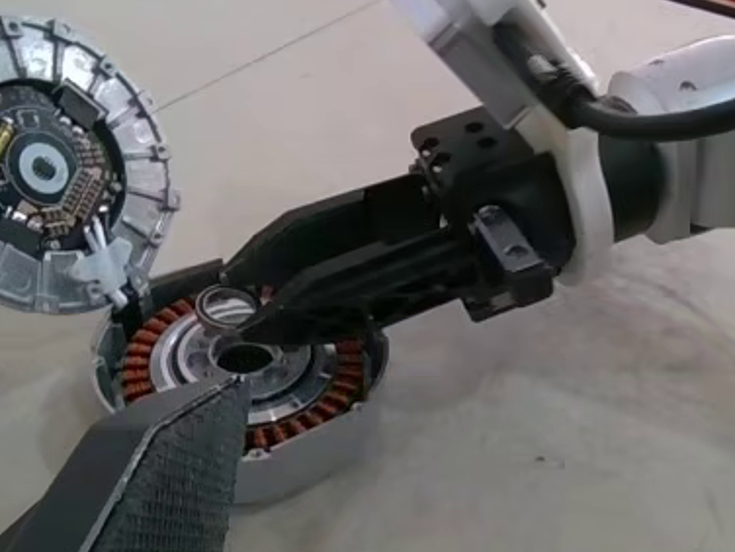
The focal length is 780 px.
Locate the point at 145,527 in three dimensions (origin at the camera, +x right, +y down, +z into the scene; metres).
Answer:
(-0.021, 0.024, 0.072)

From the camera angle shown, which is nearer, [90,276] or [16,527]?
[16,527]

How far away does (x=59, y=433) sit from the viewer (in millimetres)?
219

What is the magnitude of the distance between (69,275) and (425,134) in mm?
109

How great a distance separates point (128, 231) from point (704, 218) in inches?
6.96

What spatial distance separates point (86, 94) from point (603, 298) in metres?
0.186

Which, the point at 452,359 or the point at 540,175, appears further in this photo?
the point at 452,359

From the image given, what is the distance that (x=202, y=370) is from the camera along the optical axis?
22.2 cm

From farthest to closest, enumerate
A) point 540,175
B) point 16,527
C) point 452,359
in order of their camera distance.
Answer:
point 452,359 → point 540,175 → point 16,527

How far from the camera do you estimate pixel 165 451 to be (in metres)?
0.079

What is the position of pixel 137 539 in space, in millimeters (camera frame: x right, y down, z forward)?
(-21, 24, 70)

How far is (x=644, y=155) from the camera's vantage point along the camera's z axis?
0.740ft

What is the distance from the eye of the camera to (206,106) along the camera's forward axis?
395 millimetres

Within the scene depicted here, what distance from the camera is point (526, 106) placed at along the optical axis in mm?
198

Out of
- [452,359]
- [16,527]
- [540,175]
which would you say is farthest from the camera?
[452,359]

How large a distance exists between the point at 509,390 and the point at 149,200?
124 mm

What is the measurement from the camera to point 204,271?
25.2 centimetres

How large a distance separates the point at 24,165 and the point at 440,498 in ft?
0.463

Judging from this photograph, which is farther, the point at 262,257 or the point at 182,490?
the point at 262,257

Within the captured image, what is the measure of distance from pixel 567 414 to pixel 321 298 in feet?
0.288

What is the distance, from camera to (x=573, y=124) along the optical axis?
0.171m

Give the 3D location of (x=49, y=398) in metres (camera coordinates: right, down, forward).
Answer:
(-0.092, 0.036, 0.229)

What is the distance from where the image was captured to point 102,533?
6.5cm
